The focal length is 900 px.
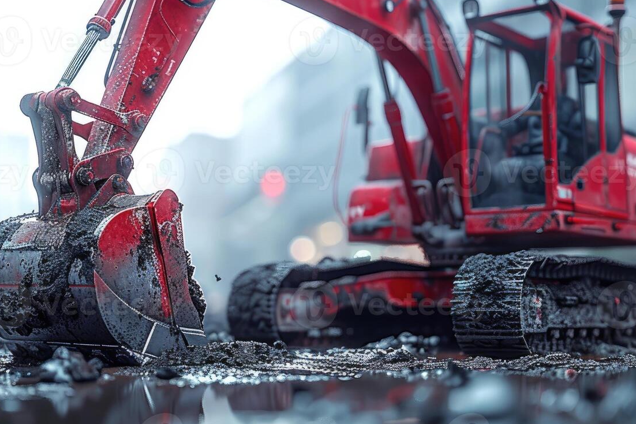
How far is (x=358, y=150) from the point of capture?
4979 cm

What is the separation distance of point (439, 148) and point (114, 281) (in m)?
4.69

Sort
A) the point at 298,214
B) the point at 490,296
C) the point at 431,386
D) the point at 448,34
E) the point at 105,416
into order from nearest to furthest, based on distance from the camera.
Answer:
the point at 105,416, the point at 431,386, the point at 490,296, the point at 448,34, the point at 298,214

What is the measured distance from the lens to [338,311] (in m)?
9.99

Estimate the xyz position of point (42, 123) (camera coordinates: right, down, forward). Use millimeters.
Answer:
(-2088, -669, 6872)

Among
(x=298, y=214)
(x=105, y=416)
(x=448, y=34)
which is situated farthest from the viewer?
(x=298, y=214)

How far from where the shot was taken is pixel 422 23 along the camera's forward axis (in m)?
9.70

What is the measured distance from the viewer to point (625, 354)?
871 cm

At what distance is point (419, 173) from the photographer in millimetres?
10616

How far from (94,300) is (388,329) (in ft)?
15.1

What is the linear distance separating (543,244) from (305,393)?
16.5ft

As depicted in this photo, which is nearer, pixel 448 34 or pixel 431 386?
pixel 431 386

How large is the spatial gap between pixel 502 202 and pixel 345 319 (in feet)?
7.73

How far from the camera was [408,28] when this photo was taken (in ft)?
31.5

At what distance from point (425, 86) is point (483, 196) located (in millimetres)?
1520

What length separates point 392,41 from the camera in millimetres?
9460

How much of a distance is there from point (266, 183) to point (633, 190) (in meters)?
45.5

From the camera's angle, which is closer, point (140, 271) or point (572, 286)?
point (140, 271)

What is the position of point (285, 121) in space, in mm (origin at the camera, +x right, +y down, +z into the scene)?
(-2413, -6824, 67698)

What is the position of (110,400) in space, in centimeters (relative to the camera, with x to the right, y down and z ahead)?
(-121, 110, 531)

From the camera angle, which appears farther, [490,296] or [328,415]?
[490,296]

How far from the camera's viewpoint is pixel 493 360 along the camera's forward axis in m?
7.78

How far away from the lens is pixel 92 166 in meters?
6.96
